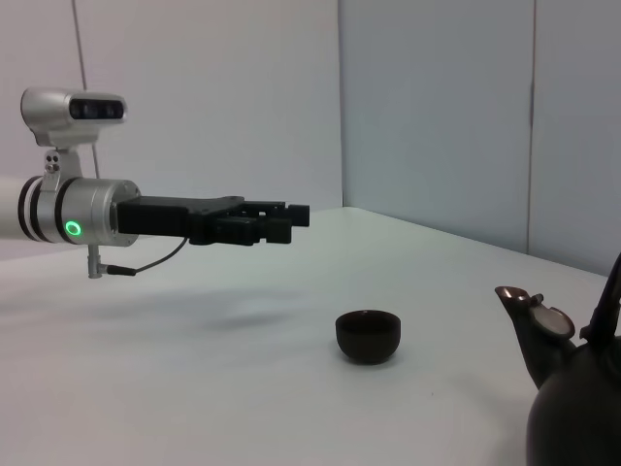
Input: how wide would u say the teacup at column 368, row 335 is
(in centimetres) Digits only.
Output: 4.8
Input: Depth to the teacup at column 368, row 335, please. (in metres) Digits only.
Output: 0.436
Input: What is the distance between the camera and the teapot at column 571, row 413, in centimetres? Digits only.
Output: 25.9
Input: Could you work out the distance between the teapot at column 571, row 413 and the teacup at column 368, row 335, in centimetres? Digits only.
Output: 19.1
